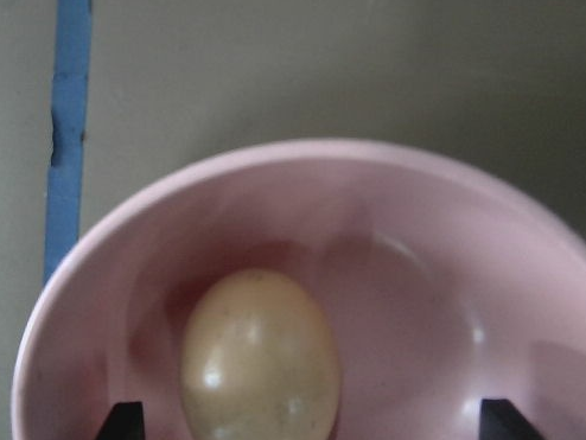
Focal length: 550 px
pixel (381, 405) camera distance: 16.9 centimeters.
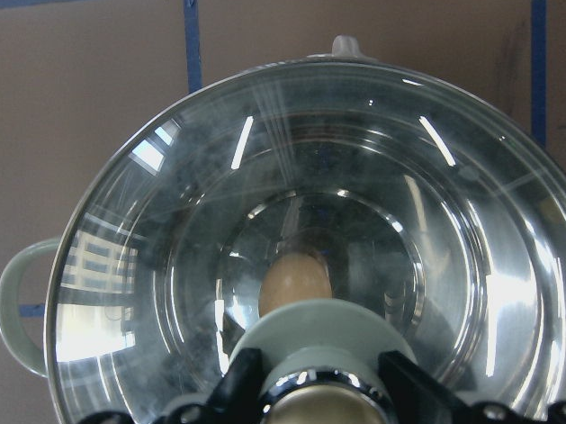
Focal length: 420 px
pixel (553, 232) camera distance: 17.5 centimeters.
